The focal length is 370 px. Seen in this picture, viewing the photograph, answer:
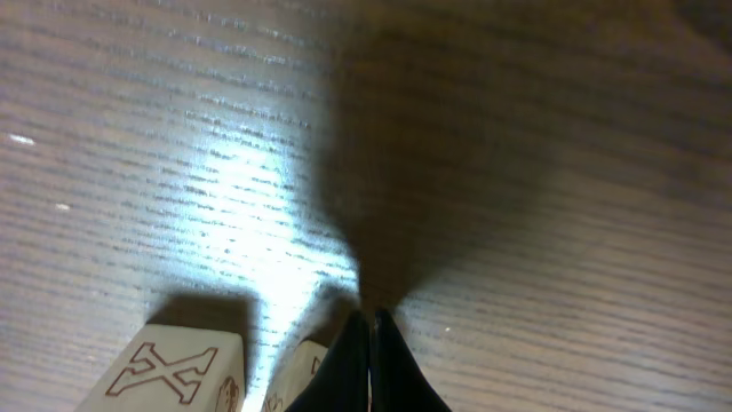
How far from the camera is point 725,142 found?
0.082m

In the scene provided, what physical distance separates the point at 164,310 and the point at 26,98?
0.062 meters

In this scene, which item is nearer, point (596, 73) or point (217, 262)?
point (596, 73)

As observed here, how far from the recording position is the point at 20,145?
87 mm

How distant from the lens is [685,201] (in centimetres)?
8.8

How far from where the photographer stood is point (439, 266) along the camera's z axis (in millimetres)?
97

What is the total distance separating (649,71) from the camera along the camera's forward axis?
0.077 meters

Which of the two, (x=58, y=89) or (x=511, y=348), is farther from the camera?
(x=511, y=348)

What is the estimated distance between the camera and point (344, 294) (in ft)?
0.331

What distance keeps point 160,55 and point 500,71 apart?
72mm

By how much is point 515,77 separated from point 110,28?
3.37 inches

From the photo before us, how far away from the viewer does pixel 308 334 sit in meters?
0.107

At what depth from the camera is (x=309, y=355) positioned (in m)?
0.104

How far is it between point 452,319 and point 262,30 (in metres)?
0.086

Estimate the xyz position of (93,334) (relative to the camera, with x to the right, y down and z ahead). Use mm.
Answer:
(-80, 39, 110)

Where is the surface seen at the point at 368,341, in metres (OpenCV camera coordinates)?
(0.001, 0.029, 0.079)

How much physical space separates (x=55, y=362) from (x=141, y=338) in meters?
0.038

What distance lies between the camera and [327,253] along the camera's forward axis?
9.6 cm

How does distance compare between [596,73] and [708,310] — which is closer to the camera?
[596,73]

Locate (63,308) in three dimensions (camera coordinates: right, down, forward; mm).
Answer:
(-86, 30, 106)

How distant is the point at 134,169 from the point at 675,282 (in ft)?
0.460
